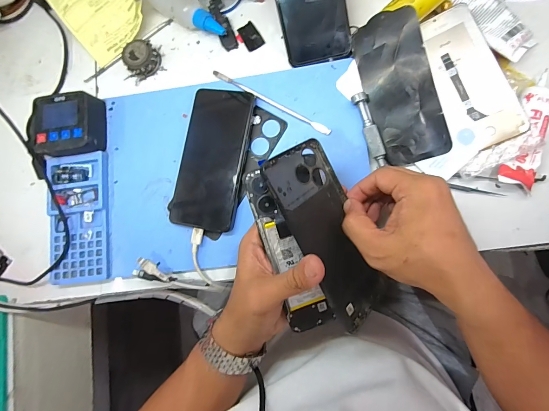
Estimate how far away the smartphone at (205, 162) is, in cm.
36.2
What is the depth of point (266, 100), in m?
0.368
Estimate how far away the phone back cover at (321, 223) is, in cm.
29.0
